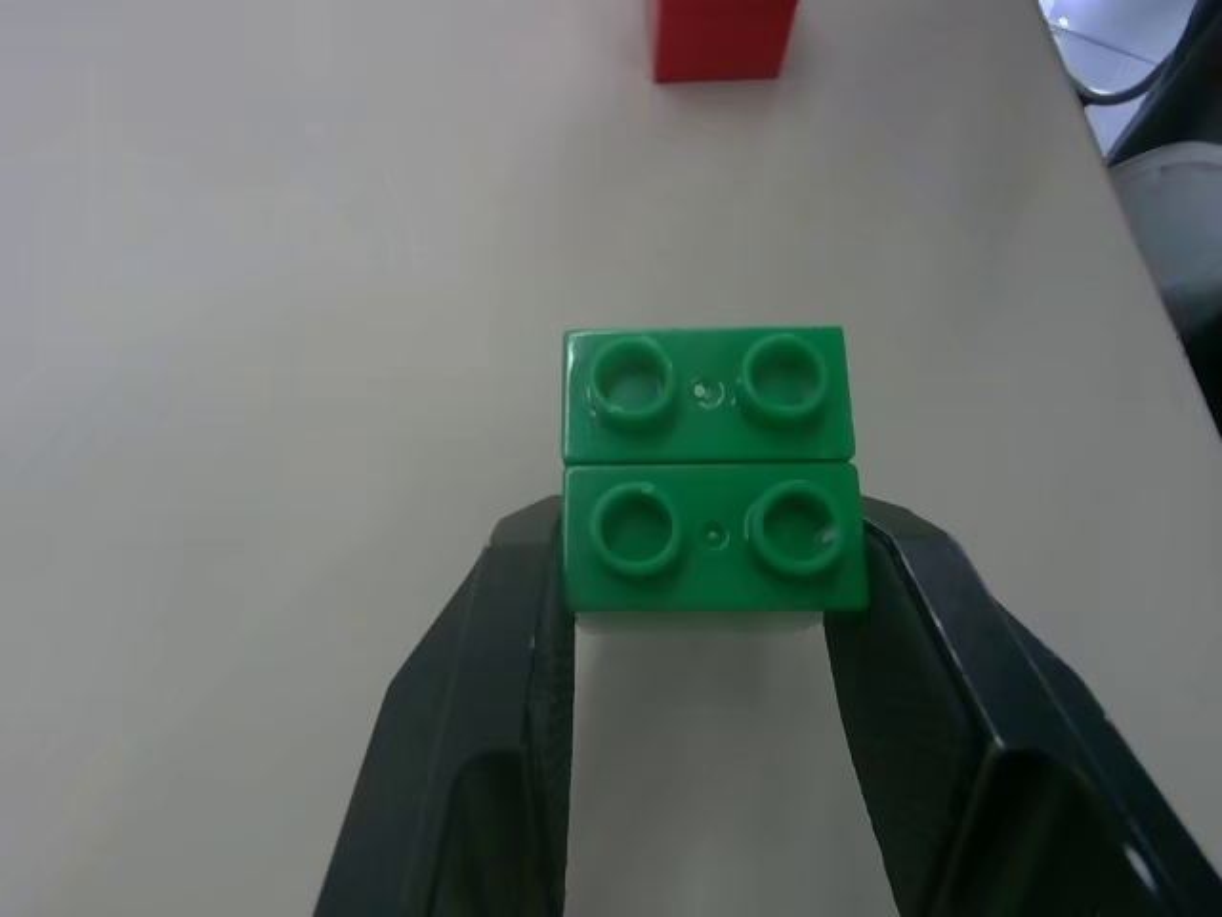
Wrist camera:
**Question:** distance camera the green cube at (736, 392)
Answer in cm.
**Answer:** 8.8 cm.

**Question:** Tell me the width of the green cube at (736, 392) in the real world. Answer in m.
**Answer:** 0.016 m.

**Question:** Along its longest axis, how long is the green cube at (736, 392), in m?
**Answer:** 0.033 m.

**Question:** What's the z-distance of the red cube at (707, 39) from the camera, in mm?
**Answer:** 174 mm.

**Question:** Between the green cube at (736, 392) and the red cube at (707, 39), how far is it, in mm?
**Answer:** 125 mm.

